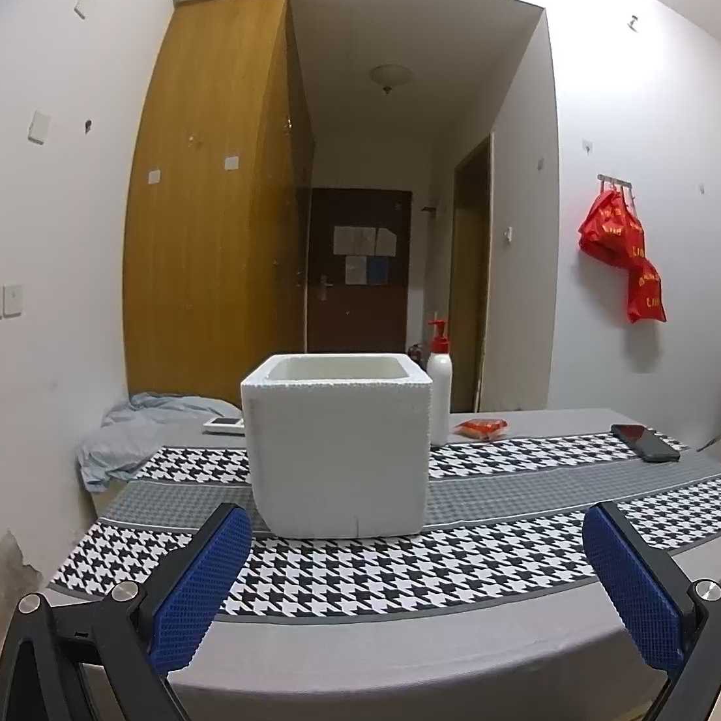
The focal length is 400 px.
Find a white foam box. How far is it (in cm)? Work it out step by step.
Position in the image: (338, 429)
Edges: (247, 445), (429, 445)
Span in pixels = 429 - 247 = 182 px
Real span ≈ 16.9 cm
Distance = focal length * real span / span in pixels = 400 * 16.9 / 182 = 37.1 cm
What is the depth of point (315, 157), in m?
3.59
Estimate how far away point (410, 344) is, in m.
4.25
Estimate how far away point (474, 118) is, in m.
2.42
